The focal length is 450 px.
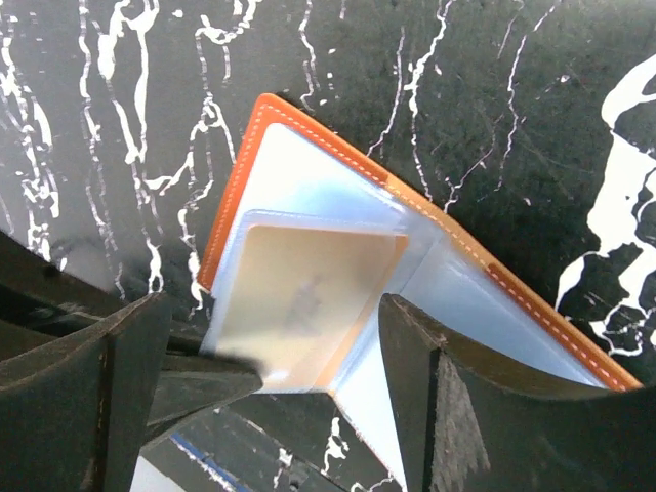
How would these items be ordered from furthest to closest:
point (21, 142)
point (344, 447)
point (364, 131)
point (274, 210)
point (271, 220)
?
point (21, 142) → point (344, 447) → point (274, 210) → point (364, 131) → point (271, 220)

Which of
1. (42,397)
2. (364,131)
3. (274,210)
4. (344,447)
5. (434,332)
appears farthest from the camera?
(344,447)

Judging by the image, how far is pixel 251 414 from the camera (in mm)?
252

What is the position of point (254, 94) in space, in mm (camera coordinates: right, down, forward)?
(-29, -59, 172)

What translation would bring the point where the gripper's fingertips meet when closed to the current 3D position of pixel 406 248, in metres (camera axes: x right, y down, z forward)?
(0.046, -0.018, 0.004)

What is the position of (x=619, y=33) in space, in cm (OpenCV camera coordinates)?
(6.9, -5.0, 11.0)

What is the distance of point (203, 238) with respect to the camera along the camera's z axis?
219 millimetres

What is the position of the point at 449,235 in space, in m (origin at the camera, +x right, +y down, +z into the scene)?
(0.039, -0.003, 0.148)

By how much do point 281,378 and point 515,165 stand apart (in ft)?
0.38

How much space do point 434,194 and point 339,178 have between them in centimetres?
3.4

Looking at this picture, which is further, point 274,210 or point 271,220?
point 274,210

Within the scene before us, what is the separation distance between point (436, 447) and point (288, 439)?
0.548 feet

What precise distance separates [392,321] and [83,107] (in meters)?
0.21

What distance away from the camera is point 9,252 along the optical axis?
13.3 centimetres

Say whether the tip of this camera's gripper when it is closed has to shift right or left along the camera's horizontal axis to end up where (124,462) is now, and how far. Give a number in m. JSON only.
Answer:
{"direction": "left", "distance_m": 0.032}

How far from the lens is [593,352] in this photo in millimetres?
138

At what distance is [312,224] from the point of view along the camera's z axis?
0.14 m

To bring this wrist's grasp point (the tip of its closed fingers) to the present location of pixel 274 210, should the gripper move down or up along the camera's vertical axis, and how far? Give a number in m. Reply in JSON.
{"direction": "up", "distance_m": 0.034}

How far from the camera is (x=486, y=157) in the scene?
13.6 centimetres

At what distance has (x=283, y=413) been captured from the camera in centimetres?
23.4

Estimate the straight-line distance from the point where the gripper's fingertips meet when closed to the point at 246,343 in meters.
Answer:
0.02

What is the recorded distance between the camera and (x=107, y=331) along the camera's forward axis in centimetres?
10.2

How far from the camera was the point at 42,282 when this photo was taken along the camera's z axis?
13.7cm

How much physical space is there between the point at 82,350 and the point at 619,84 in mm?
140

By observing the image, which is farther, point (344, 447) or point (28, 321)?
point (344, 447)

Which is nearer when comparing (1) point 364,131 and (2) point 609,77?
(2) point 609,77

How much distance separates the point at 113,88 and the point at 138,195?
0.06m
